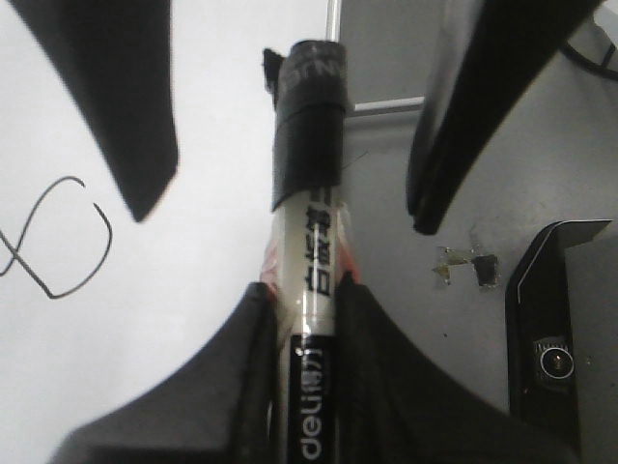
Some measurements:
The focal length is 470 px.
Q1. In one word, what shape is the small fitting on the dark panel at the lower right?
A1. Round

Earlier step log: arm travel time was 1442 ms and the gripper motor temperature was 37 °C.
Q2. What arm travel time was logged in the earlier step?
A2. 1442 ms

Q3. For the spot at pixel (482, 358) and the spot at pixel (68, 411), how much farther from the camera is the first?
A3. 0.698 metres

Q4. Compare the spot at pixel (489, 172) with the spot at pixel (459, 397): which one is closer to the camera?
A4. the spot at pixel (459, 397)

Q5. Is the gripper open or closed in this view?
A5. Partly open

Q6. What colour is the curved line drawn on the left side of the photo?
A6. Black

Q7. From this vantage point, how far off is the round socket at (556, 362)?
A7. 0.788 metres

